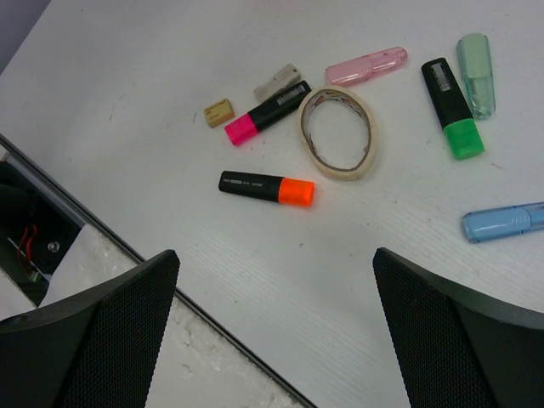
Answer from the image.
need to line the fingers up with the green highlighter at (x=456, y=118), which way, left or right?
Right.

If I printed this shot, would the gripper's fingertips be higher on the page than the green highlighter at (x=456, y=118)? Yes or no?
No.

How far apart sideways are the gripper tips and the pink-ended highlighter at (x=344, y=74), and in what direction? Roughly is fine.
7 cm right.

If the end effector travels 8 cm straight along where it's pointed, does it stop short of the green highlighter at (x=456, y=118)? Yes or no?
Yes.

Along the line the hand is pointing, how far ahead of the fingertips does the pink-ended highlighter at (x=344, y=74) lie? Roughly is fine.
25 cm.

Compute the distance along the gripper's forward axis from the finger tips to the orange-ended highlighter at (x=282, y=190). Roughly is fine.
15 cm.

